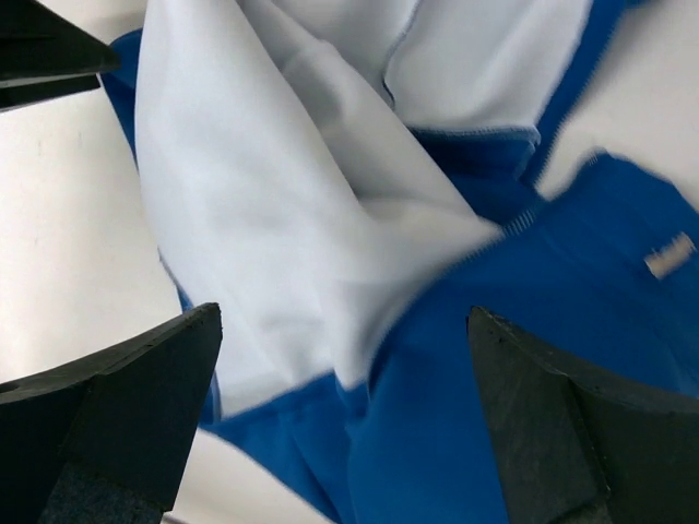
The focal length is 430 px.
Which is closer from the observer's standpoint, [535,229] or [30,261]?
[535,229]

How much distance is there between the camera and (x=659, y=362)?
201 millimetres

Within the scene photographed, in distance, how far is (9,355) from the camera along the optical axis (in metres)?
0.507

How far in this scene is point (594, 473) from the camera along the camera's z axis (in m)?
0.068

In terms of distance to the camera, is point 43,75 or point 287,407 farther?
point 287,407

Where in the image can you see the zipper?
(511, 224)

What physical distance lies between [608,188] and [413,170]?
110mm

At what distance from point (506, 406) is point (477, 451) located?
0.111 m

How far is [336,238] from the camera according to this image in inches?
7.92

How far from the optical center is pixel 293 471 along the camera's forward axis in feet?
1.110

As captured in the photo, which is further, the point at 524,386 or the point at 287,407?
the point at 287,407

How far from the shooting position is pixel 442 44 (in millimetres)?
279

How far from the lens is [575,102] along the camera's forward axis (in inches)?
10.04

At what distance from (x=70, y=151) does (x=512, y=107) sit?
0.420 metres

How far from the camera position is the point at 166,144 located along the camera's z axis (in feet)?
0.765

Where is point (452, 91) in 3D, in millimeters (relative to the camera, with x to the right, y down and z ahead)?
(62, -111, 281)

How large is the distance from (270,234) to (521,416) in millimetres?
174

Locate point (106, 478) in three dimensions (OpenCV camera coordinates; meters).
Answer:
(-0.049, 0.043, 0.083)
